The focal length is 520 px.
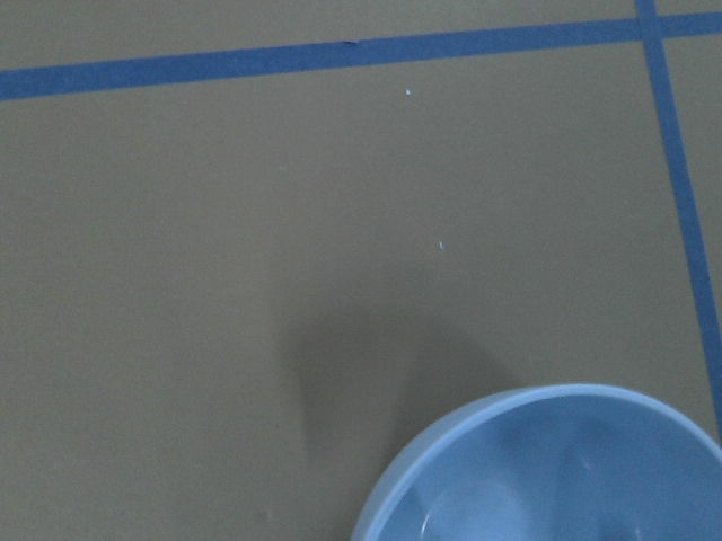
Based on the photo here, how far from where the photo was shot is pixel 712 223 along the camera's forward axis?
0.23 m

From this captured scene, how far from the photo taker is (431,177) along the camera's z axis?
0.20 m

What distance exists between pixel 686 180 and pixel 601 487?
13.5 centimetres

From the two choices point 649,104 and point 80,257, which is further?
point 649,104

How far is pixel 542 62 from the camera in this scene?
0.709 ft

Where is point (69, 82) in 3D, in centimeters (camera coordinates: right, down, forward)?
(-10.0, -6.5, 17.9)

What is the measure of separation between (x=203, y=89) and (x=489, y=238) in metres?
0.12

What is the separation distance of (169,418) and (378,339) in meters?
0.08

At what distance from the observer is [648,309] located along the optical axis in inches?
8.69

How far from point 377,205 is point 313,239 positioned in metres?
0.03

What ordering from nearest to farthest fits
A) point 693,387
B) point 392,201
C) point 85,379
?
point 85,379 → point 392,201 → point 693,387

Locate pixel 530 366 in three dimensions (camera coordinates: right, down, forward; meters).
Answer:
(0.068, 0.038, 0.209)

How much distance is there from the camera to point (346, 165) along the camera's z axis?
197 millimetres

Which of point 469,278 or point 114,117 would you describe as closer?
point 114,117

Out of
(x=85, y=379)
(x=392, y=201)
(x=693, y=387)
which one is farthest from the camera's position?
(x=693, y=387)

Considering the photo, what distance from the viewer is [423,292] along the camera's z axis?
0.660 feet

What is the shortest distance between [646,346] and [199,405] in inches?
7.13

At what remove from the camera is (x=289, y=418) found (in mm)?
189

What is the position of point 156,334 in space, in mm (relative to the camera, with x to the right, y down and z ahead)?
(-71, 21, 181)

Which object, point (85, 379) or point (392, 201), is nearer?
point (85, 379)

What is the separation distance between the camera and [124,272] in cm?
18.0

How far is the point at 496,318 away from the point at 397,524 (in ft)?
0.28

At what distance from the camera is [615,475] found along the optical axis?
190 mm
